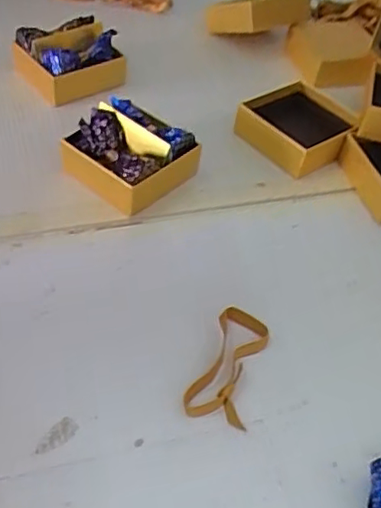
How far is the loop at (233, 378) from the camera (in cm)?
39.0
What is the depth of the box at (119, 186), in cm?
50.6
